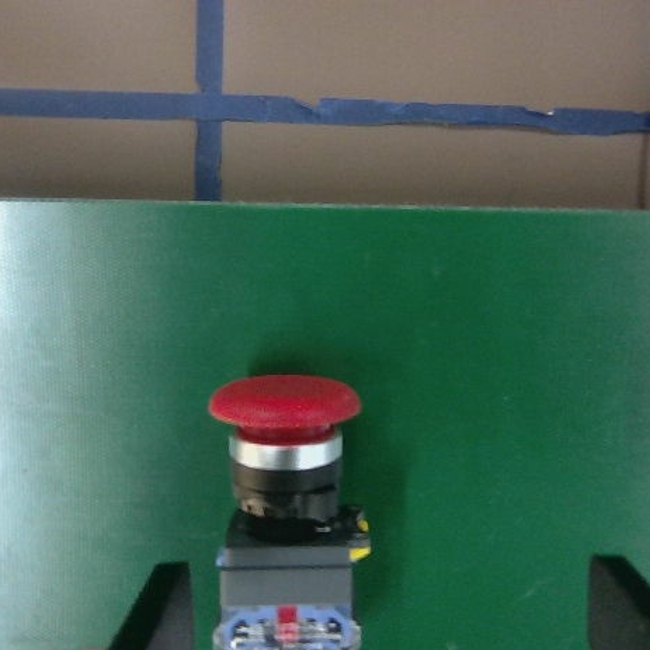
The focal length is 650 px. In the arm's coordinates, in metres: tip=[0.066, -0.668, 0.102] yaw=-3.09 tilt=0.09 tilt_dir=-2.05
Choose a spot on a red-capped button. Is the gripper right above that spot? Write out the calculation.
Red-capped button: at (275, 407)
Going straight down, the gripper lands at: (372, 527)
Offset right in the image ≈ -0.027 m
Offset up in the image ≈ 0.039 m
Image right, in the arm's axes = (cos(yaw), sin(yaw)) = (cos(-3.09), sin(-3.09)) = (-0.999, -0.052)
Image up, in the arm's axes = (-sin(yaw), cos(yaw)) = (0.052, -0.999)
Move = offset right × image right + offset up × image up = -0.027 × (-0.999, -0.052) + 0.039 × (0.052, -0.999) = (0.029, -0.038) m
Target = tip + move = (0.066, -0.668) + (0.029, -0.038) = (0.095, -0.706) m
Distance to move = √(0.029² + (-0.038)²) = 0.048 m
Lined up (within 0.02 m)? 0.048 ≥ 0.02, so no
